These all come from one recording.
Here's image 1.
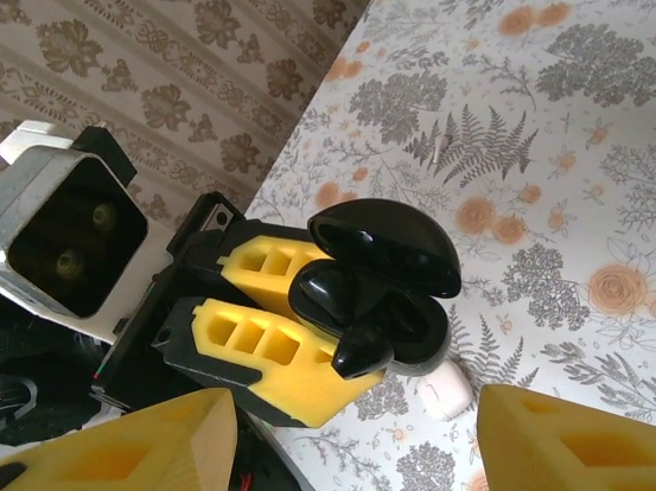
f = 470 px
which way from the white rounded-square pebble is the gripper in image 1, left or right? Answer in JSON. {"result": "left"}
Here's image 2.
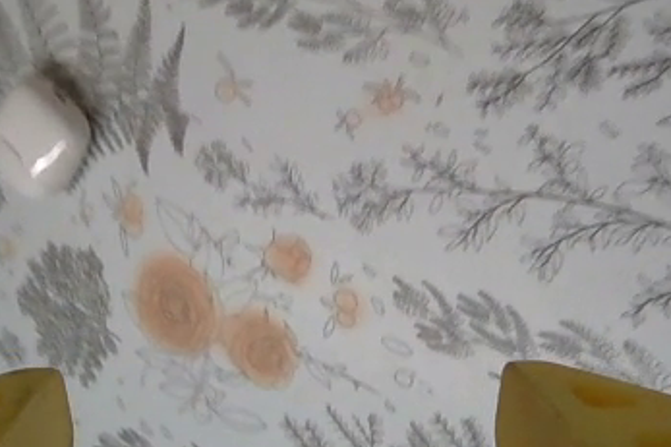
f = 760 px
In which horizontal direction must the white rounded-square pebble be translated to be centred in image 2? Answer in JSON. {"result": "right"}
